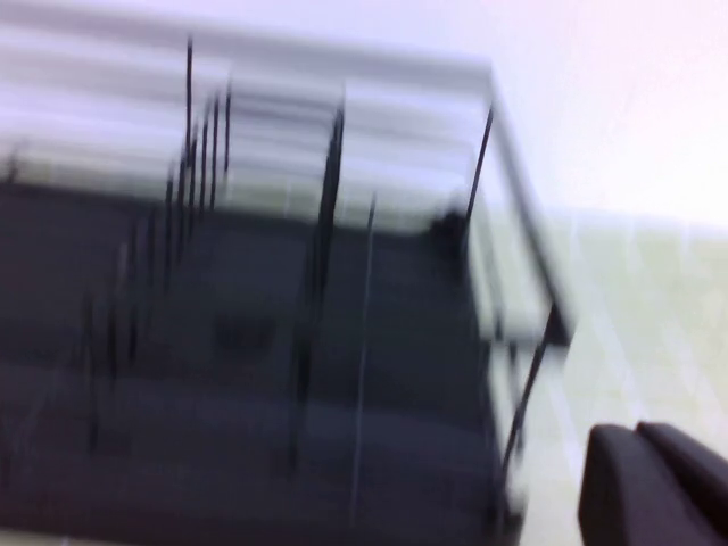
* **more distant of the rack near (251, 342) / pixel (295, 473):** The rack near (251, 342).
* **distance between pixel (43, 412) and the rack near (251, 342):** 0.13 metres.
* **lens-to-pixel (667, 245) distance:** 0.70 metres.
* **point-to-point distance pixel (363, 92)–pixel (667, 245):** 0.34 metres.
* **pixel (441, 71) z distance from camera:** 0.61 metres.
